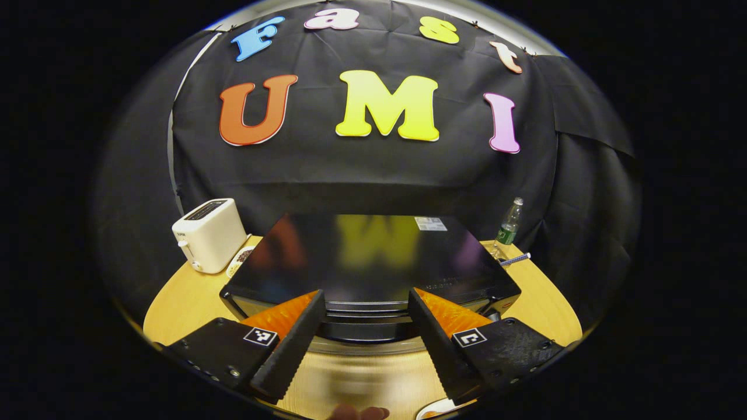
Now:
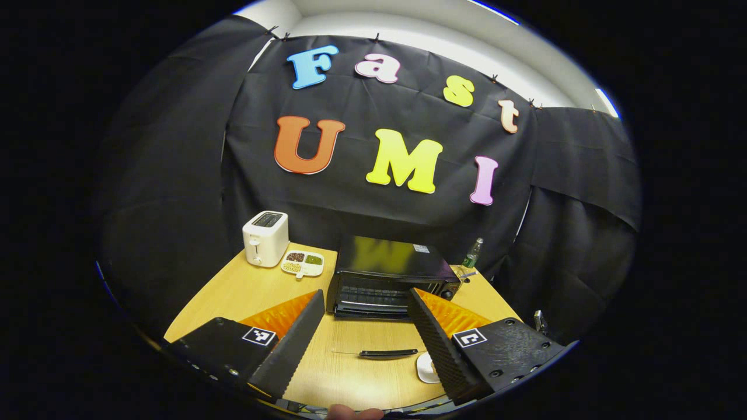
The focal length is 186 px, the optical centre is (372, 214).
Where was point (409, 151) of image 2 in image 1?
[392, 91]
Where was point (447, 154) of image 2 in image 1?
[446, 91]
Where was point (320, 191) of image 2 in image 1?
[279, 161]
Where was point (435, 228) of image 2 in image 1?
[450, 189]
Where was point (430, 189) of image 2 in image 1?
[433, 135]
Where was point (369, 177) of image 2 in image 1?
[340, 130]
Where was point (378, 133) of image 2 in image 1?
[343, 76]
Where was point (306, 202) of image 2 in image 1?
[264, 180]
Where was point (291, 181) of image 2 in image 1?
[243, 157]
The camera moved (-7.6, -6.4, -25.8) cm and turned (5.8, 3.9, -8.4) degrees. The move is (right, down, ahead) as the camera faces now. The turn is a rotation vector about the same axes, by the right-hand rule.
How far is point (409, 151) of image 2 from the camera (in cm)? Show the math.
In image 1: (392, 91)
Lens distortion: too large to triangulate
Depth ≈ 74.7 cm
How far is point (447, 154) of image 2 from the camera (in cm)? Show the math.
In image 1: (446, 91)
Lens distortion: too large to triangulate
Depth ≈ 76.6 cm
